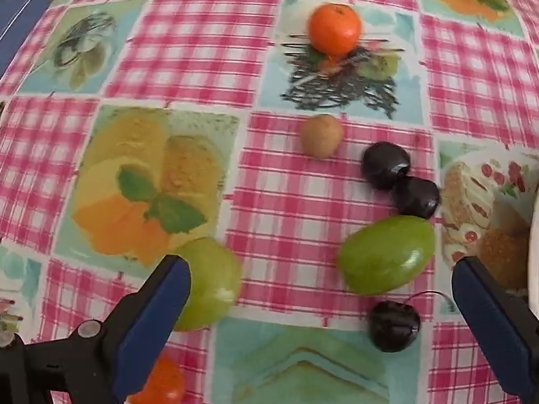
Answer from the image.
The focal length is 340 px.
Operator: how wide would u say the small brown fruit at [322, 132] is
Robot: Roughly 2.5cm.
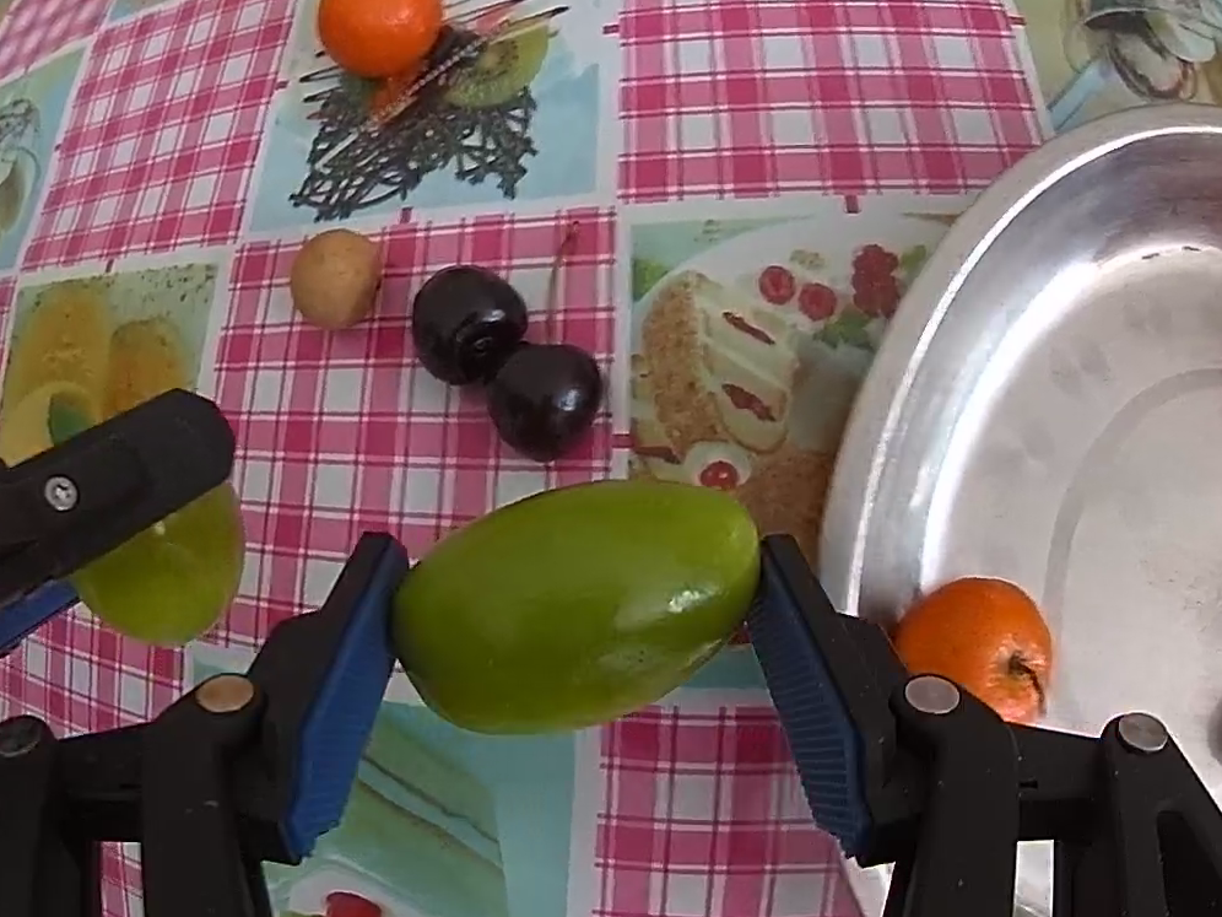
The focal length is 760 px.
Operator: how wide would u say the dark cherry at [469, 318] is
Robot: Roughly 2.8cm.
